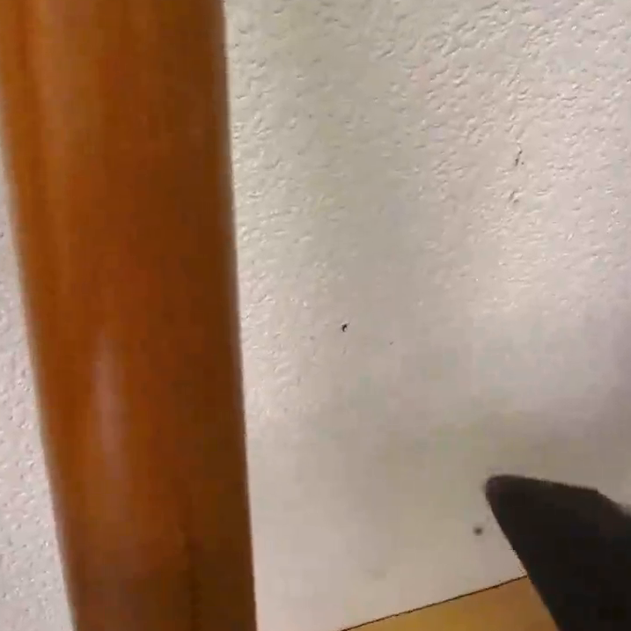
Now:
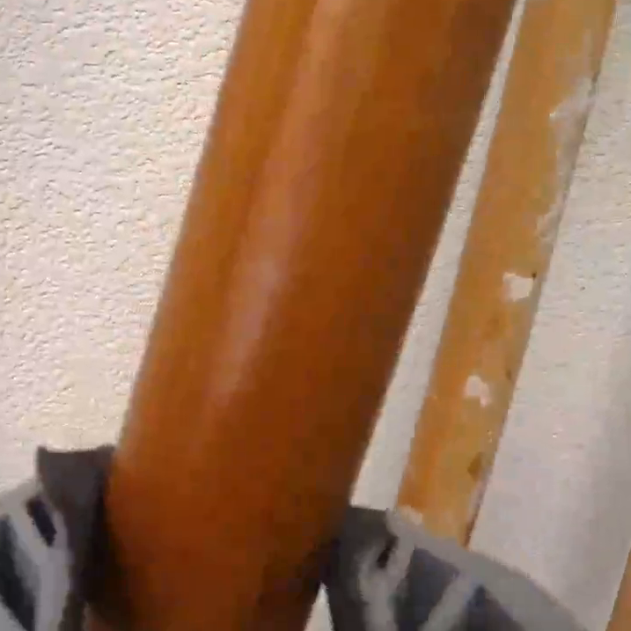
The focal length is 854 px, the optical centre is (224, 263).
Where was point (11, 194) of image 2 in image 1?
hidden
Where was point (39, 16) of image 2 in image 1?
out of view
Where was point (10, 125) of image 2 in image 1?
hidden
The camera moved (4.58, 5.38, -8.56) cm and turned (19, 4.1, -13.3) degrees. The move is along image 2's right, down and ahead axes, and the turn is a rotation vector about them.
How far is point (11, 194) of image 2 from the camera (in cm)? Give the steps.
Same point in image 1: hidden, so can't triangulate
Estimated depth ≈ 32.3 cm
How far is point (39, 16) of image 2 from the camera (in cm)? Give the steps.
Same point in image 1: out of view, so can't triangulate
Estimated depth ≈ 29.9 cm
